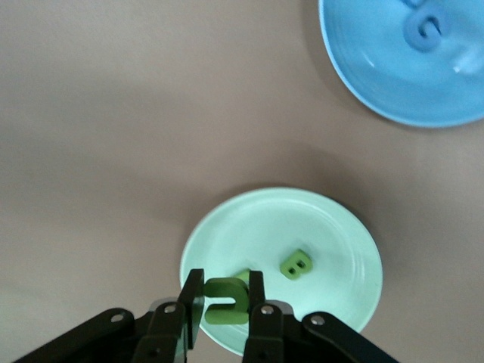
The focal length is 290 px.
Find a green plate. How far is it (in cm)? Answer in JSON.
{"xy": [261, 226], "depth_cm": 29.6}
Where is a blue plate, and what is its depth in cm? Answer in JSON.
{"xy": [431, 87], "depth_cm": 25.2}
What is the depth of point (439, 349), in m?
0.325
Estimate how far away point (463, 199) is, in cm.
28.0
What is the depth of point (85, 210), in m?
0.311
